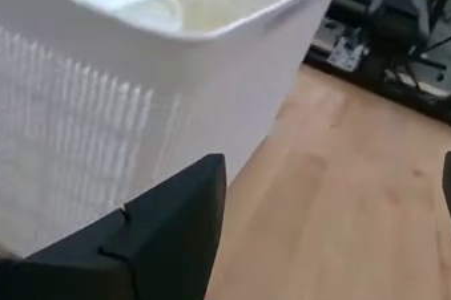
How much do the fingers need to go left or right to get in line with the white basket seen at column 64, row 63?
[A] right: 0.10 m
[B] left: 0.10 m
B
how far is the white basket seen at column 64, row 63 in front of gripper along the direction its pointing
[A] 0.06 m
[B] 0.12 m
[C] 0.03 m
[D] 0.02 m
A
